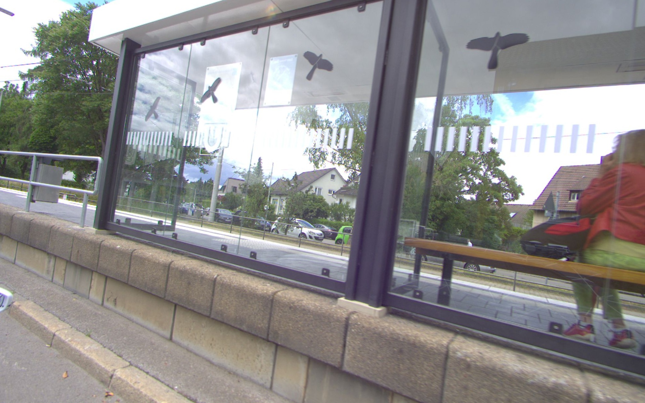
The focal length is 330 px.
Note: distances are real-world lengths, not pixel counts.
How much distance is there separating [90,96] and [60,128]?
8.33 m

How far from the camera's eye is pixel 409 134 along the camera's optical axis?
2174 mm

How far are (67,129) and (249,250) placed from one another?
131 ft

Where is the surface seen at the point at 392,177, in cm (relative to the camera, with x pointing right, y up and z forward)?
(45, 21, 216)

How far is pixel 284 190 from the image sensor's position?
1884 centimetres

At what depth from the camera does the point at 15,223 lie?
15.3ft

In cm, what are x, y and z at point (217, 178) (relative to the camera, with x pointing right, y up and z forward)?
(-696, 201, 2162)

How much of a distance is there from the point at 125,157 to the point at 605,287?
4780 mm

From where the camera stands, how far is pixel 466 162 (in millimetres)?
26063

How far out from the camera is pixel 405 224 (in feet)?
7.39

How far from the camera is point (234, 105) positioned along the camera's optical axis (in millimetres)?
3127

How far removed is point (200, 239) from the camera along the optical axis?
5.06 meters

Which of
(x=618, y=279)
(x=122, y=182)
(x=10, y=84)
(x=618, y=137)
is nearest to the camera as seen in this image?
(x=618, y=279)

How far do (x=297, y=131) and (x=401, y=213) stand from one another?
1.06 m

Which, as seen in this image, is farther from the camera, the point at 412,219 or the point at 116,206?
the point at 116,206

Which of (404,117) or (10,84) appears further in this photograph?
(10,84)

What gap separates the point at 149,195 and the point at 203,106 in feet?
91.4

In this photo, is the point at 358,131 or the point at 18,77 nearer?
the point at 358,131

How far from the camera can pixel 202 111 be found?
332 centimetres

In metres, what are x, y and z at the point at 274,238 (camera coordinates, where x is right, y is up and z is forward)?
(-2.68, -1.46, 17.91)

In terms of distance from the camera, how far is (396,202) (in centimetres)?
219

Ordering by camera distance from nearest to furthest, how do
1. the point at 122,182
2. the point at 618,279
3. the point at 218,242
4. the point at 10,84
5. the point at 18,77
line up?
the point at 618,279 < the point at 122,182 < the point at 218,242 < the point at 18,77 < the point at 10,84

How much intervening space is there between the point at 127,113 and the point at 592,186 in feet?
15.1
